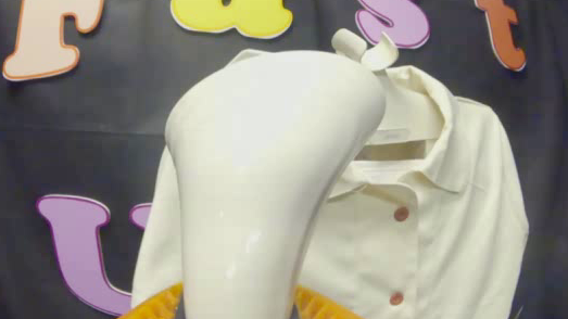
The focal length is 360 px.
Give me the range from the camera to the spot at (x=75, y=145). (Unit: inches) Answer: Somewhere near 21.4in.
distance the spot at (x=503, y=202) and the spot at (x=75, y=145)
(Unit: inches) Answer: ~25.7in
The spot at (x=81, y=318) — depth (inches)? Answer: About 21.6in from the camera.
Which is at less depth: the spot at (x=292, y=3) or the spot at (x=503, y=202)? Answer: The spot at (x=503, y=202) sits closer.
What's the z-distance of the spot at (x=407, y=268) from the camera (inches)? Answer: Depth: 11.7in.
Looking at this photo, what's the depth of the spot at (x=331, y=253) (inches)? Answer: The camera is 11.3in from the spot at (x=331, y=253).
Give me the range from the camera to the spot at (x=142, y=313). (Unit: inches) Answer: About 4.1in.
